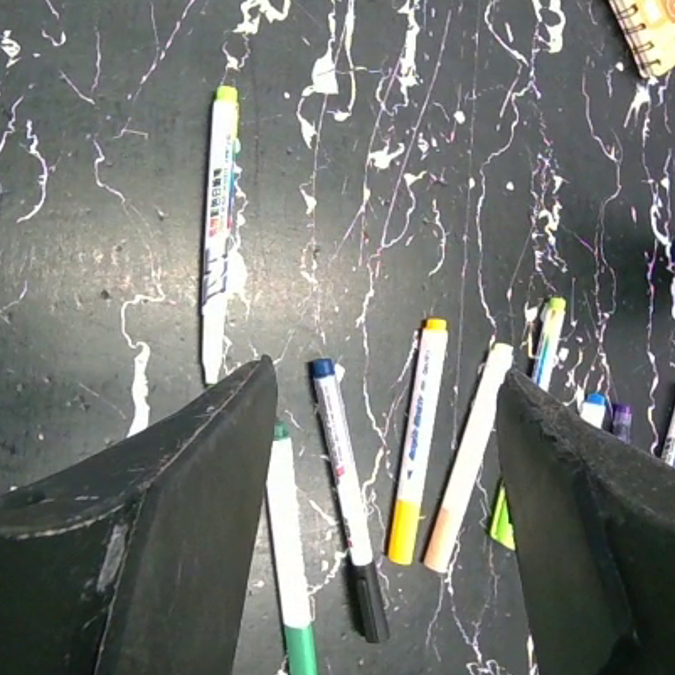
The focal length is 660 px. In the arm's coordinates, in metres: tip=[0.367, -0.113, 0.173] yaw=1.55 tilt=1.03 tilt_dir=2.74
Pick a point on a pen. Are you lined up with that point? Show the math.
Pen: pixel (332, 411)
Spot straight below the gripper: (199, 356)
Offset right in the image ≈ 0.061 m
Offset up in the image ≈ -0.027 m
Image right, in the arm's axes = (cos(yaw), sin(yaw)) = (cos(1.55), sin(1.55)) = (0.021, 1.000)
Image up, in the arm's axes = (-sin(yaw), cos(yaw)) = (-1.000, 0.021)
Move = offset right × image right + offset up × image up = 0.061 × (0.021, 1.000) + (-0.027) × (-1.000, 0.021) = (0.028, 0.060) m
Goal = tip + move = (0.367, -0.113) + (0.028, 0.060) = (0.395, -0.053) m
Length of the move = √(0.028² + 0.060²) = 0.066 m
Lined up (within 0.02 m)? 0.066 ≥ 0.02, so no
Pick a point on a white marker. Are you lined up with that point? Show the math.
White marker: pixel (482, 411)
Spot straight below the gripper: (199, 356)
Offset right in the image ≈ 0.148 m
Offset up in the image ≈ -0.032 m
Image right, in the arm's axes = (cos(yaw), sin(yaw)) = (cos(1.55), sin(1.55)) = (0.021, 1.000)
Image up, in the arm's axes = (-sin(yaw), cos(yaw)) = (-1.000, 0.021)
Move = offset right × image right + offset up × image up = 0.148 × (0.021, 1.000) + (-0.032) × (-1.000, 0.021) = (0.035, 0.147) m
Goal = tip + move = (0.367, -0.113) + (0.035, 0.147) = (0.402, 0.034) m
Length of the move = √(0.035² + 0.147²) = 0.151 m
Lined up (within 0.02 m)? 0.151 ≥ 0.02, so no
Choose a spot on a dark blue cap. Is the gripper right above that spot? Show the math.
Dark blue cap: pixel (322, 367)
Spot straight below the gripper: (199, 356)
Offset right in the image ≈ 0.055 m
Offset up in the image ≈ -0.007 m
Image right, in the arm's axes = (cos(yaw), sin(yaw)) = (cos(1.55), sin(1.55)) = (0.021, 1.000)
Image up, in the arm's axes = (-sin(yaw), cos(yaw)) = (-1.000, 0.021)
Move = offset right × image right + offset up × image up = 0.055 × (0.021, 1.000) + (-0.007) × (-1.000, 0.021) = (0.008, 0.055) m
Goal = tip + move = (0.367, -0.113) + (0.008, 0.055) = (0.375, -0.058) m
Length of the move = √(0.008² + 0.055²) = 0.056 m
Lined up (within 0.02 m)? 0.056 ≥ 0.02, so no
